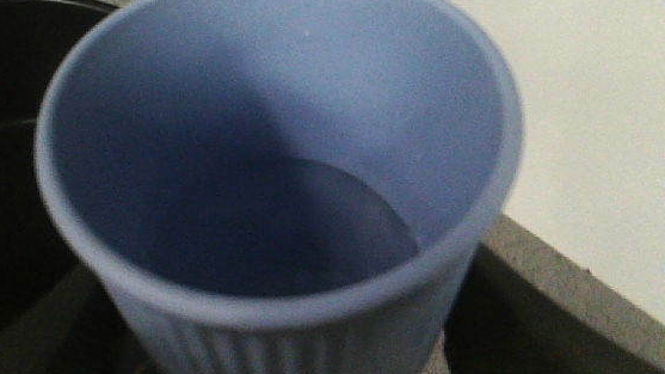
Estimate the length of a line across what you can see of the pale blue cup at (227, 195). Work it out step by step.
Real size ≈ 7.4 cm
Edges: (43, 195), (505, 195)
Apparent size = 505 - 43 = 462 px
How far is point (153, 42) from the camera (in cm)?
12.8
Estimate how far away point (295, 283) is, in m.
0.162
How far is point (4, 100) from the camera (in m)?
0.315
